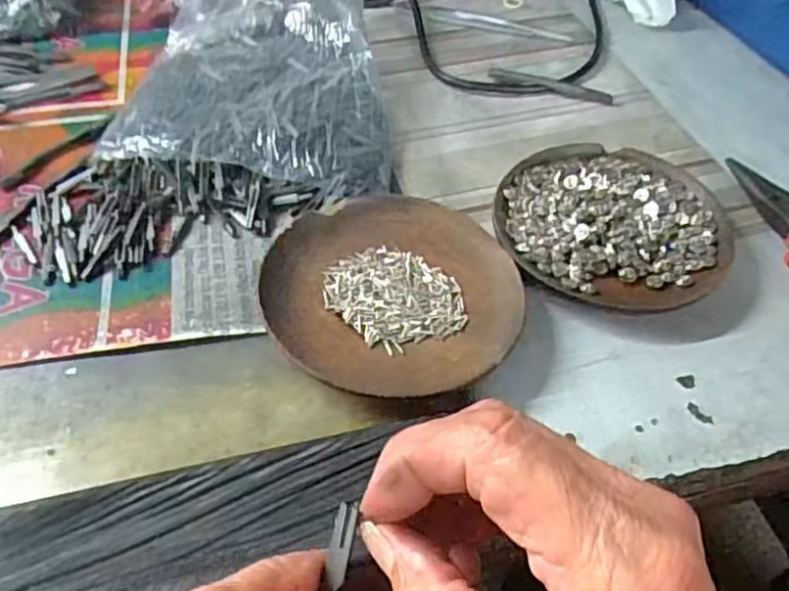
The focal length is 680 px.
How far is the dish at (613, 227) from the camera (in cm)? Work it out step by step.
Edges: (497, 186), (732, 264)
True size ~ 12.5 cm
Apparent size = sqrt((732 - 497)**2 + (264 - 186)**2) = 248 px
Depth = focal length * true size / apparent size = 680 * 12.5 / 248 = 34.3 cm
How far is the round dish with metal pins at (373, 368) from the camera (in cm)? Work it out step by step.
Edges: (259, 295), (524, 295)
True size ~ 12.1 cm
Apparent size = 524 - 259 = 265 px
Depth = focal length * true size / apparent size = 680 * 12.1 / 265 = 31.0 cm
